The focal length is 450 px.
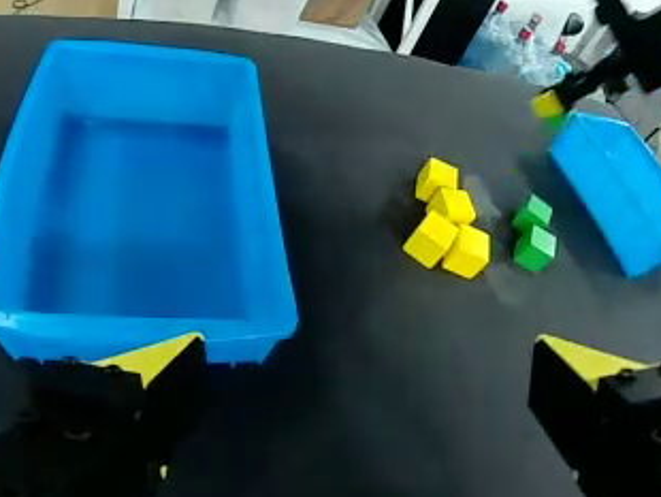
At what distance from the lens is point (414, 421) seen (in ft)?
0.943

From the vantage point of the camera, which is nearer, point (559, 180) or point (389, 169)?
point (389, 169)

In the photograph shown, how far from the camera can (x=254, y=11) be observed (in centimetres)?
137.7

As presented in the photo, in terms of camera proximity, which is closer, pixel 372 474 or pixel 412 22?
pixel 372 474

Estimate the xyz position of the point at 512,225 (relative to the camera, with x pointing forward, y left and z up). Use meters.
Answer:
(0.434, -0.186, 0.021)

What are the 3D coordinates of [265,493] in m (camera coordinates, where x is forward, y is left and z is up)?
(0.230, 0.039, -0.143)

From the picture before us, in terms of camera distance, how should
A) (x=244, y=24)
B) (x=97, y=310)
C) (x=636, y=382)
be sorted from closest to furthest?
1. (x=636, y=382)
2. (x=97, y=310)
3. (x=244, y=24)

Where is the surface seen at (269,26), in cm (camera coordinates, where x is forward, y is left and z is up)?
(144.7, 22.9, 77.7)

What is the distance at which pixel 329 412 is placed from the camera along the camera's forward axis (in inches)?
10.75

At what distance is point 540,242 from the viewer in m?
0.397

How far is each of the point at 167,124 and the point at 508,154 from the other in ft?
1.312

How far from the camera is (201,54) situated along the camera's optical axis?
0.316 m

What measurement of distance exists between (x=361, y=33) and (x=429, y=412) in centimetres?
173.2

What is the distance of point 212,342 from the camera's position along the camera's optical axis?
0.724 ft

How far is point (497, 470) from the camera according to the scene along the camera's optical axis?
11.10 inches

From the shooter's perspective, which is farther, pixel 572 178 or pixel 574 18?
pixel 574 18

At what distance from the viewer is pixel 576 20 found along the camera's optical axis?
1791 mm

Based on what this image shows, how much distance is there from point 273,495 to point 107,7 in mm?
1902

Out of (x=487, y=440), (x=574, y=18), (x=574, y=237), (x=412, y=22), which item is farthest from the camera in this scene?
(x=574, y=18)

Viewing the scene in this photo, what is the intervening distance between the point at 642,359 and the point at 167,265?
47.4 cm

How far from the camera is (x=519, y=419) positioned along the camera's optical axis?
0.313m

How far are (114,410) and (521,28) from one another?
7.162 feet

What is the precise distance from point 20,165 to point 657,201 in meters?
0.746
